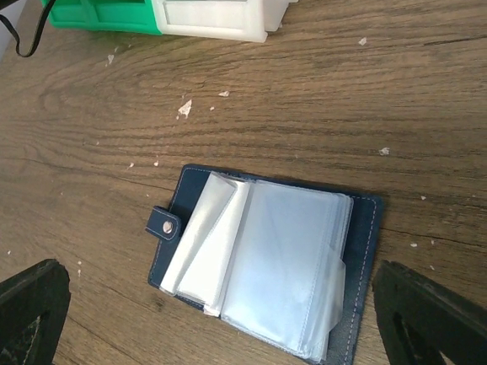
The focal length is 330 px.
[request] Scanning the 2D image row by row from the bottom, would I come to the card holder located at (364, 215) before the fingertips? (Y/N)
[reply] N
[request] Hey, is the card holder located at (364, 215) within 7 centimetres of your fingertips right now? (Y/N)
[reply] N
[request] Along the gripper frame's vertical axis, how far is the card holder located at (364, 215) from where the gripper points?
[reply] down 0.039 metres
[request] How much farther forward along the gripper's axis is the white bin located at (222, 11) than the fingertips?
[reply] approximately 0.218 metres
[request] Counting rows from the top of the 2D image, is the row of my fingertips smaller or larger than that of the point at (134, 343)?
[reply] smaller
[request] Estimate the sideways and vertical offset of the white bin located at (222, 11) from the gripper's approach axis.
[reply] right 0.001 metres / up 0.070 metres
